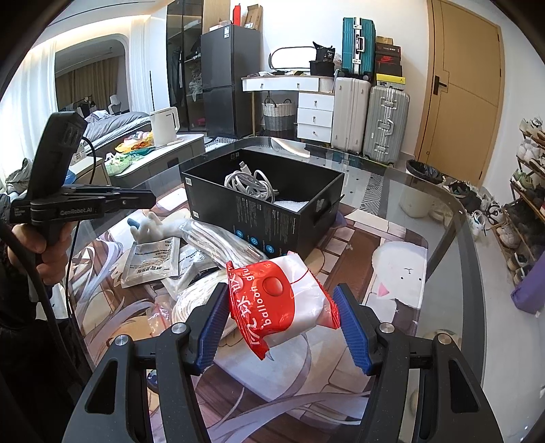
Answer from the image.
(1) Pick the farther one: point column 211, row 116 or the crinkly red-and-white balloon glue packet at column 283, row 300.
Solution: point column 211, row 116
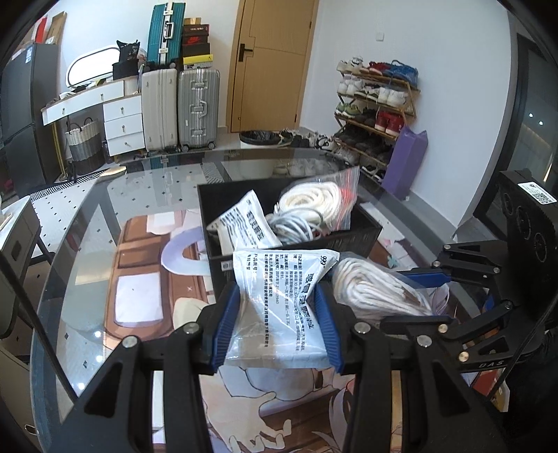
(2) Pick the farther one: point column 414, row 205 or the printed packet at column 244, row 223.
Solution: point column 414, row 205
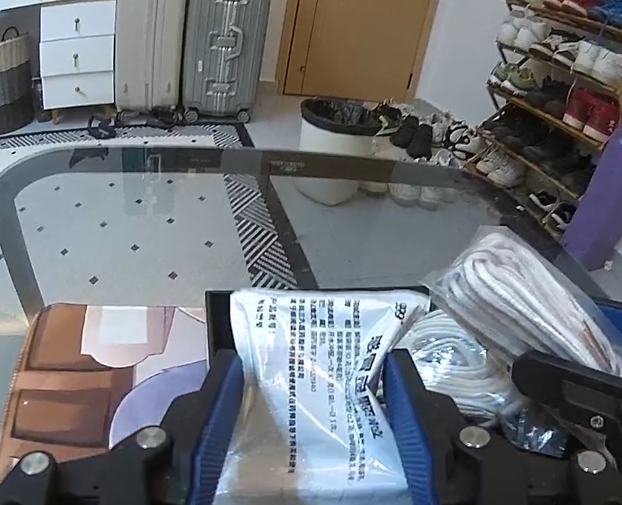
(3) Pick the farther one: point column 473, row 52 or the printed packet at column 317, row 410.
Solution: point column 473, row 52
